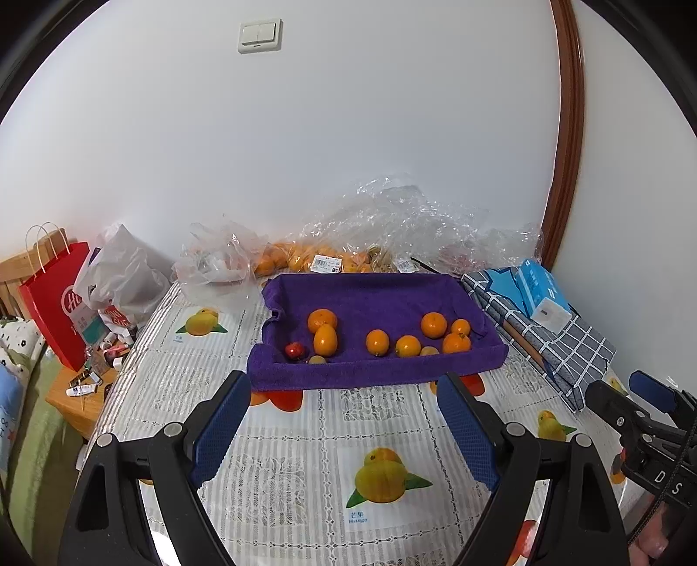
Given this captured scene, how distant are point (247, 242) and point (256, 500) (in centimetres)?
38.9

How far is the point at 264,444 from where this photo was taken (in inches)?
9.74

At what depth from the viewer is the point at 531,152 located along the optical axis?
1.638 feet

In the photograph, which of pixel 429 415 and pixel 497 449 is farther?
pixel 429 415

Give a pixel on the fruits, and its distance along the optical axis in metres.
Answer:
(376, 341), 0.351 metres

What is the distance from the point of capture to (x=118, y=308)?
17.26 inches

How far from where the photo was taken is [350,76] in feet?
1.317

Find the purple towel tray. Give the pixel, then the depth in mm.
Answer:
(374, 374), 312 mm

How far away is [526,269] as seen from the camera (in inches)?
18.63

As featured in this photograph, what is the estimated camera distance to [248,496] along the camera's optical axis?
195 mm

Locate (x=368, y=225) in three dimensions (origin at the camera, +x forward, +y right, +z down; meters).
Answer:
(0.558, 0.053, -0.165)

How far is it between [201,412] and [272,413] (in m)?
0.226

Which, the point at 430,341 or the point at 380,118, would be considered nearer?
the point at 430,341

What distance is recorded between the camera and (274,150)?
0.482m

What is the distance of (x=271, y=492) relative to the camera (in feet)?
0.664

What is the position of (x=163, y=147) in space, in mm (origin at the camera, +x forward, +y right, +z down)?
(427, -408, -349)

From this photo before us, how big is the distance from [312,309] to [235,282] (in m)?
0.173

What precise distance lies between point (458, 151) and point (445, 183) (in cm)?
8.5
